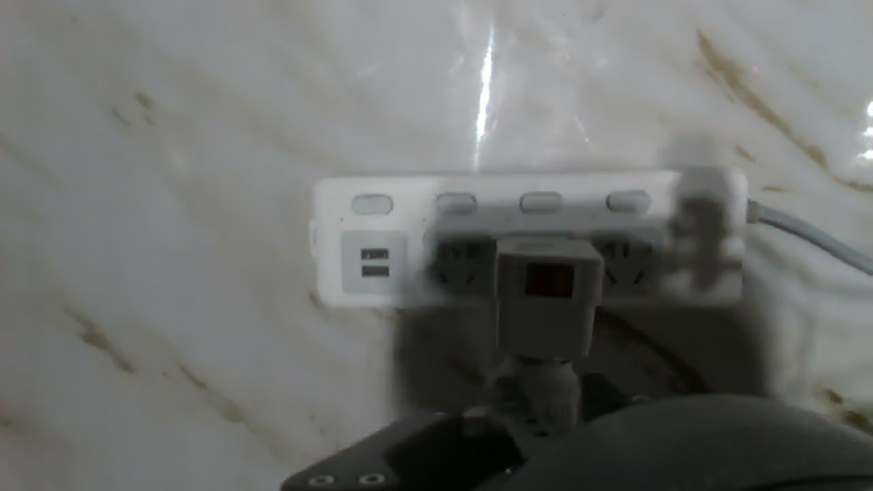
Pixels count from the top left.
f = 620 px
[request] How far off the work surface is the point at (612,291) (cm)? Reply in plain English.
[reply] Its height is 3.0 centimeters.
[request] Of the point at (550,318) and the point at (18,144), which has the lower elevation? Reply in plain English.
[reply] The point at (18,144) is lower.
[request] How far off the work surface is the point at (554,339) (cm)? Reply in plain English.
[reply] It's 9.1 centimeters up.
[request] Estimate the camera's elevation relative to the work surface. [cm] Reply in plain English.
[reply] The camera is at 33.2 centimeters.
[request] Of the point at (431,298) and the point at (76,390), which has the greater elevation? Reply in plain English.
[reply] The point at (431,298) is higher.
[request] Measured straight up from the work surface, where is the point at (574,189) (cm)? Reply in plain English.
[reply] Its height is 3.2 centimeters.
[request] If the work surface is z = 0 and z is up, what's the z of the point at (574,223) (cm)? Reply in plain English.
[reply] It's 3.2 centimeters up.
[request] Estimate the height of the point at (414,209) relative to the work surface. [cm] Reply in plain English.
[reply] Its height is 3.3 centimeters.
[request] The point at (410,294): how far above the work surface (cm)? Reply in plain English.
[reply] It's 3.2 centimeters up.
